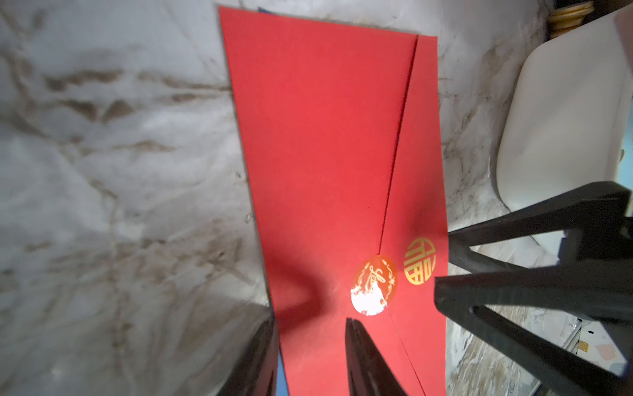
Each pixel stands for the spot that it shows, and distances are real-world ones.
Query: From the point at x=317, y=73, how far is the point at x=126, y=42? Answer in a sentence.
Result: The point at x=317, y=73 and the point at x=126, y=42 are 6.2 centimeters apart.
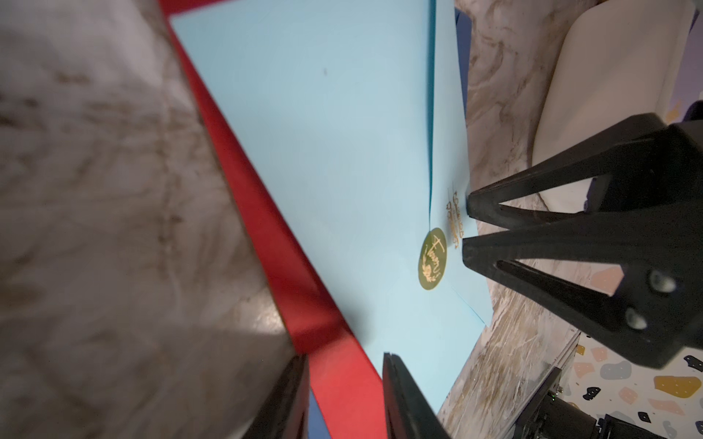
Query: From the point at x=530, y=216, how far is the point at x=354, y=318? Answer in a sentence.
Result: The point at x=530, y=216 and the point at x=354, y=318 are 10.9 centimeters apart.
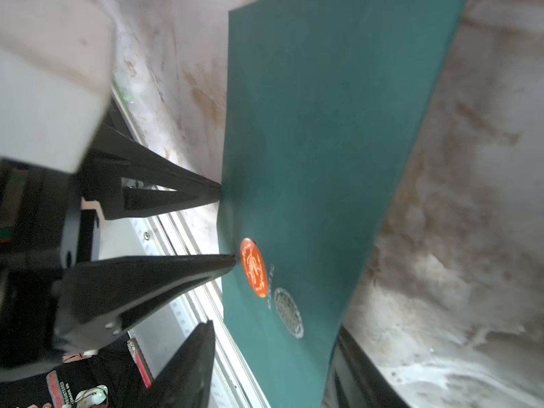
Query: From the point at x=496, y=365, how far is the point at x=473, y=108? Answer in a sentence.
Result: The point at x=496, y=365 and the point at x=473, y=108 are 8.4 centimeters apart.
